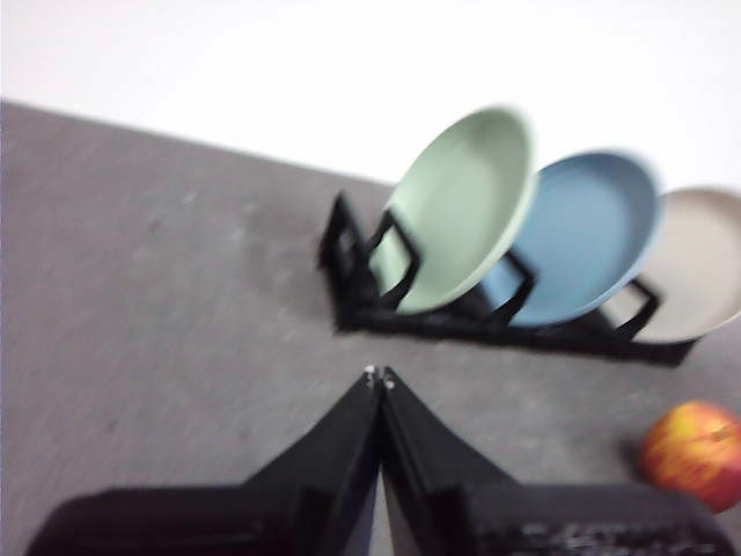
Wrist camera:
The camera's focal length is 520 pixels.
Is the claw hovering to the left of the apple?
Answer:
Yes
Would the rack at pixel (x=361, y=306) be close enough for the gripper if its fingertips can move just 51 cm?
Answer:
Yes
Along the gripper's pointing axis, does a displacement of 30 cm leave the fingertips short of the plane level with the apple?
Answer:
No
